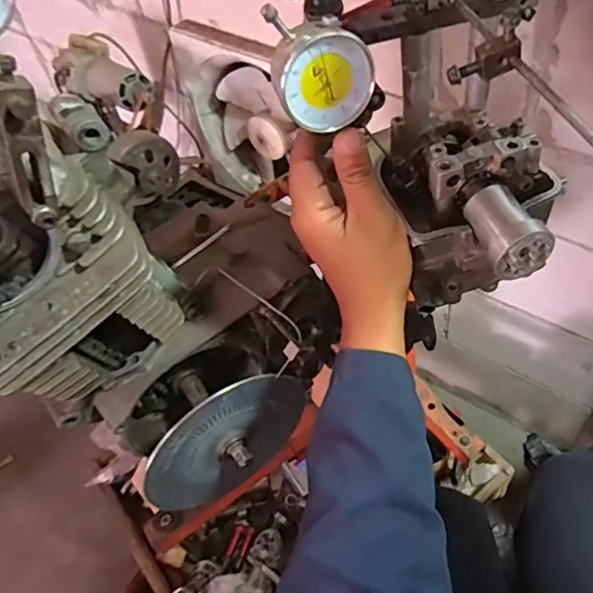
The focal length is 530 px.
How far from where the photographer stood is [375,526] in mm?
336

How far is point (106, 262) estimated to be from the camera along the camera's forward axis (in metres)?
0.403

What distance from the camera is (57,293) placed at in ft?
1.327

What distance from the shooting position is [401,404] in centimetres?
36.2

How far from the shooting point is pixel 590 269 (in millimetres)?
764

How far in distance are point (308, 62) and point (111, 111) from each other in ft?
2.592

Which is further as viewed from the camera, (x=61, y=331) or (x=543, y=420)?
(x=543, y=420)

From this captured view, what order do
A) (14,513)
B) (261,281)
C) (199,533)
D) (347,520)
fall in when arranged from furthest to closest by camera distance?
(14,513) → (199,533) → (261,281) → (347,520)

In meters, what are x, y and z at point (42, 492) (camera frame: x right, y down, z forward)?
(-0.611, 0.491, 1.504)

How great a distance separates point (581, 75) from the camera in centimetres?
57.7

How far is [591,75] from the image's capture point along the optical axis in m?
0.568

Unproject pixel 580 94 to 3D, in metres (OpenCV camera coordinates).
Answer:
(0.350, -0.249, 0.595)

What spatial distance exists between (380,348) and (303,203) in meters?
0.111

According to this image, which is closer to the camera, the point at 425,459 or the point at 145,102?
the point at 425,459

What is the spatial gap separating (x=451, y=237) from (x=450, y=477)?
2.190ft

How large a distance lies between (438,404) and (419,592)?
525mm

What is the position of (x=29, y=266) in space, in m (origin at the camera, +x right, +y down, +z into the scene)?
(-0.175, -0.021, 0.406)

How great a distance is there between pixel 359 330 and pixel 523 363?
820 millimetres

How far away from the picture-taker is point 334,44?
0.936 ft

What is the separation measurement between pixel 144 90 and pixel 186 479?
68.3cm

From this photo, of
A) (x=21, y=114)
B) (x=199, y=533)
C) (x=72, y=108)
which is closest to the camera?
(x=21, y=114)

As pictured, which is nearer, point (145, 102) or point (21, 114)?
point (21, 114)

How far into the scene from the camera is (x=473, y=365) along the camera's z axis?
3.904 feet
